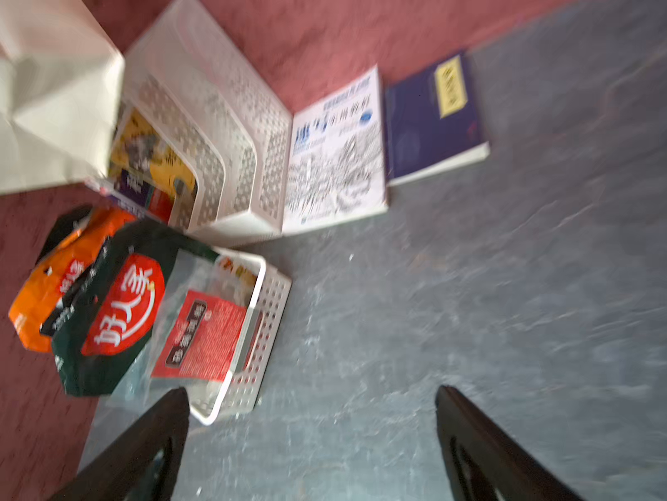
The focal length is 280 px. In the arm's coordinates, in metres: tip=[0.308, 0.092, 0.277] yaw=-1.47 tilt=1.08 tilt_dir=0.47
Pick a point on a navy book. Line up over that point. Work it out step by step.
Navy book: pixel (435, 136)
Where the gripper would land: (452, 410)
Gap right in the picture ≈ 0.052 m (as if seen from straight overhead; perspective puts the point's pixel left of the landing spot)
Gap up in the picture ≈ 0.313 m
Picture right, in the arm's axes = (cos(yaw), sin(yaw)) = (cos(-1.47), sin(-1.47)) = (0.101, -0.995)
Picture up, in the arm's axes = (-sin(yaw), cos(yaw)) = (0.995, 0.101)
Move = gap right × picture right + gap up × picture up = 0.052 × (0.101, -0.995) + 0.313 × (0.995, 0.101) = (0.317, -0.020) m
Target = tip + move = (0.308, 0.092) + (0.317, -0.020) = (0.625, 0.072) m
Distance to move = √(0.317² + (-0.020)²) = 0.318 m
Lined up before the move (within 0.02 m)? 0.318 ≥ 0.02, so no
